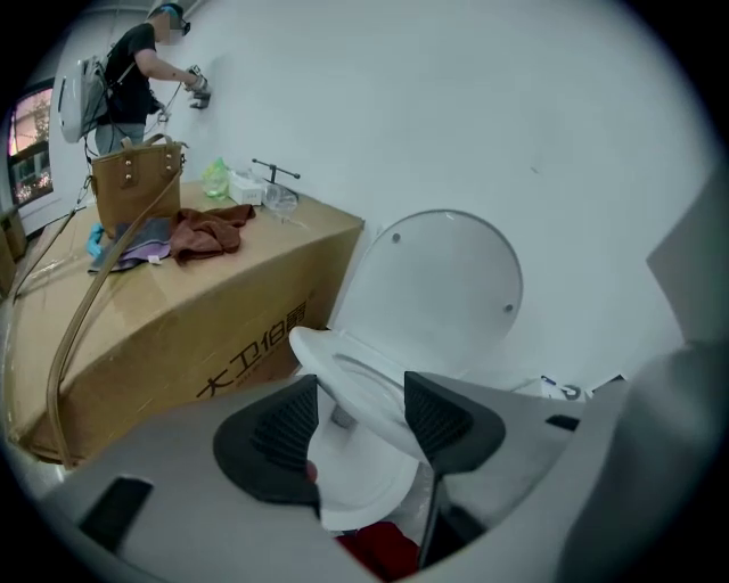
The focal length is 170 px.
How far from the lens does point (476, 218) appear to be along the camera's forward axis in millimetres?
263

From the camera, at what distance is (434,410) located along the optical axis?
0.219 feet

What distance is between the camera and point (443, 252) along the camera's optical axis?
1.001ft

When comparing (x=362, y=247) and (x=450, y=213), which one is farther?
(x=362, y=247)

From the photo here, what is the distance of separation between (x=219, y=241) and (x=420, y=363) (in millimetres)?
499

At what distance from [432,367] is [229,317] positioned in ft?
1.490

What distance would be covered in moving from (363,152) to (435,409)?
24.45 inches

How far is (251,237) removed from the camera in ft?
0.908

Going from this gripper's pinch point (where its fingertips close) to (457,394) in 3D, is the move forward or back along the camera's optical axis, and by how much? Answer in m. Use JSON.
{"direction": "back", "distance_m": 0.048}

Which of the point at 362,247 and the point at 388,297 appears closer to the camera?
the point at 388,297

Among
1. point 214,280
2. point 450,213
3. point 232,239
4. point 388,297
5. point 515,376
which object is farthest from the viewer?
point 515,376

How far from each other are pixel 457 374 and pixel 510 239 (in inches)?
16.46

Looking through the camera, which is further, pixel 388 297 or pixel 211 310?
pixel 388 297

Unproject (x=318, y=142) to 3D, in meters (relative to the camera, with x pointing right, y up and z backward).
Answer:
(-0.155, 0.512, -0.476)

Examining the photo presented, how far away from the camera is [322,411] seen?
1.471ft

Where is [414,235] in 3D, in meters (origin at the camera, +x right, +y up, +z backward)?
(0.096, 0.107, -0.312)

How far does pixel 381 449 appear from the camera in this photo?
404 mm

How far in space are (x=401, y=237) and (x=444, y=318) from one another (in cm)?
19.5

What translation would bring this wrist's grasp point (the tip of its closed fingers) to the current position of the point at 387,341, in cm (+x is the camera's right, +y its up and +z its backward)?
(5.4, -7.4, -31.6)

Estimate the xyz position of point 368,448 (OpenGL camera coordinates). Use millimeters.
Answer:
(16, -476, -415)

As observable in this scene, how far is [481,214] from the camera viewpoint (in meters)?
0.416

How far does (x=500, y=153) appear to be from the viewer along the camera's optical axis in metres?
0.318

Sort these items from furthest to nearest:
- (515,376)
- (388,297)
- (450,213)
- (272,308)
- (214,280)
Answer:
1. (515,376)
2. (388,297)
3. (272,308)
4. (450,213)
5. (214,280)

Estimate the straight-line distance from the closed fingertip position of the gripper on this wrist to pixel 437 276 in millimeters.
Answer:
270

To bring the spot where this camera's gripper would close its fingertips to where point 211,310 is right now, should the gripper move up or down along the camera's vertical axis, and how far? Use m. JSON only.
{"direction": "up", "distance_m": 0.028}

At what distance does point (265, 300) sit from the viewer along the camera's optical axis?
0.294 meters

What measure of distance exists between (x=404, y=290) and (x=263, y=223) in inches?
13.52
